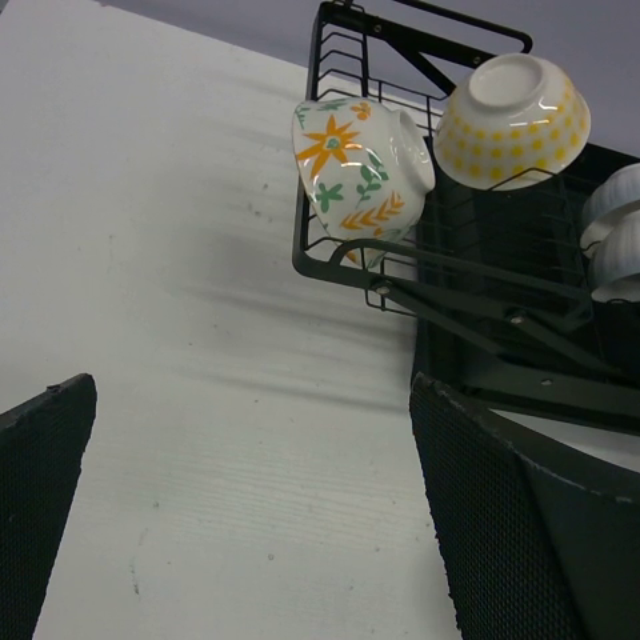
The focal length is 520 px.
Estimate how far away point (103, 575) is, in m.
0.351
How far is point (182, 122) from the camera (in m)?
0.543
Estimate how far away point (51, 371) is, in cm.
40.1
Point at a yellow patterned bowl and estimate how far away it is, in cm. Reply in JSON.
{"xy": [514, 126], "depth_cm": 38.1}
